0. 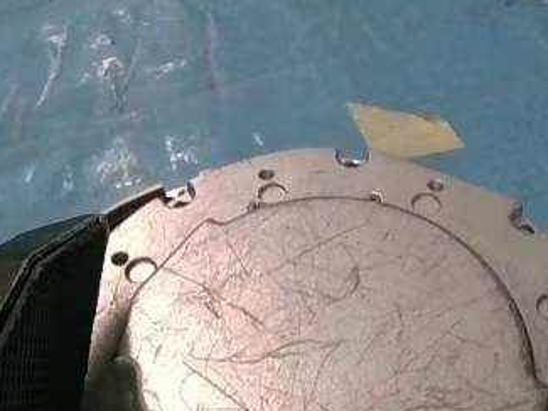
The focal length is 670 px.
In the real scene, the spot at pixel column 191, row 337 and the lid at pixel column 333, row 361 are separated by 0.8 inches, point to point.
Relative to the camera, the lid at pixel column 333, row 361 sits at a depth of 3.4 inches.
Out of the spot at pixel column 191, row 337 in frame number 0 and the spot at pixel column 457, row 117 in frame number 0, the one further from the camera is the spot at pixel column 457, row 117 in frame number 0.
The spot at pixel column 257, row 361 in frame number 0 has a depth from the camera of 3.4 inches.
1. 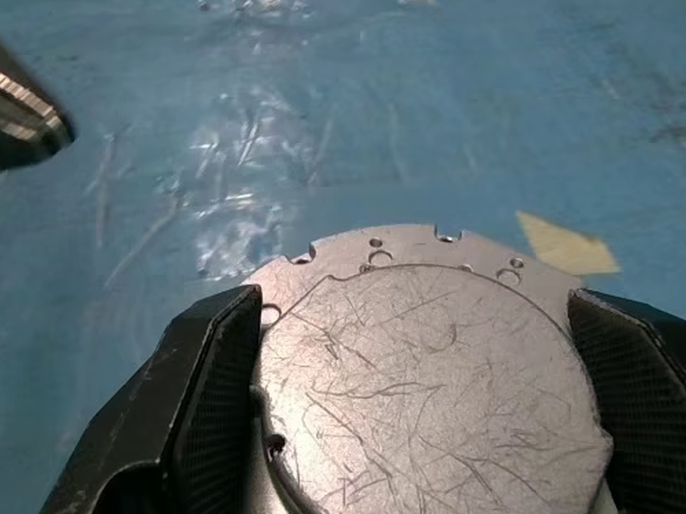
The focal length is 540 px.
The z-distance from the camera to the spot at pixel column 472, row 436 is 3.1 inches.
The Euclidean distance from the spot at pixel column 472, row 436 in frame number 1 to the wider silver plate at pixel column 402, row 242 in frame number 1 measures 1.8 inches.
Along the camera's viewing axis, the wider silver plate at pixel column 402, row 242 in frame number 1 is 4.5 inches out.
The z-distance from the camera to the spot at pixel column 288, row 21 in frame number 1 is 10.7 inches.
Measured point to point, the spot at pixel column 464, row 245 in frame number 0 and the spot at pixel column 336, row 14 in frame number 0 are 6.2 inches apart.
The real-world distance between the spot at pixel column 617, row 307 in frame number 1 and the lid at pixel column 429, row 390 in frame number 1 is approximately 1.3 inches.
